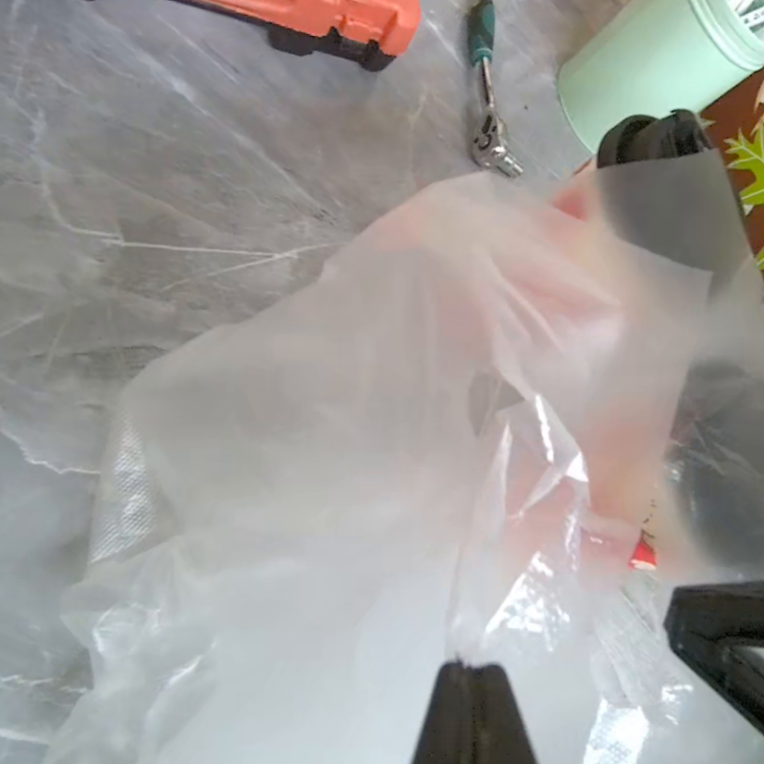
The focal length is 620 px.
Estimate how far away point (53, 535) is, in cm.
25.9
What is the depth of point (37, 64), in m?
0.308
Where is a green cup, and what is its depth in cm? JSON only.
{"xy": [678, 51], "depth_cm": 47.7}
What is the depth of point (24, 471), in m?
0.260
